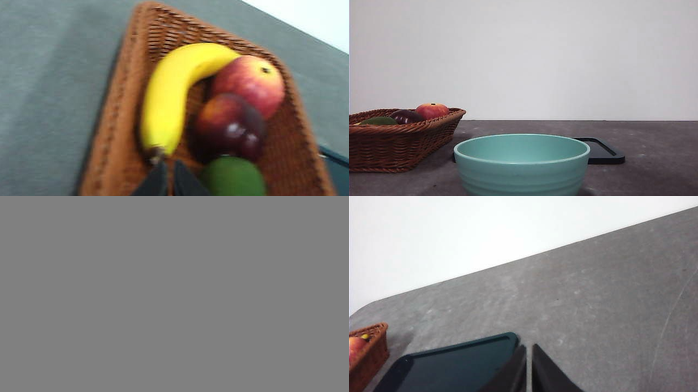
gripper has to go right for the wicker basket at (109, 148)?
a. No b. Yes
a
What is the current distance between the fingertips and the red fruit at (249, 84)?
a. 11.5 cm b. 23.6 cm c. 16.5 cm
b
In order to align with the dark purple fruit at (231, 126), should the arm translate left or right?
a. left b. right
b
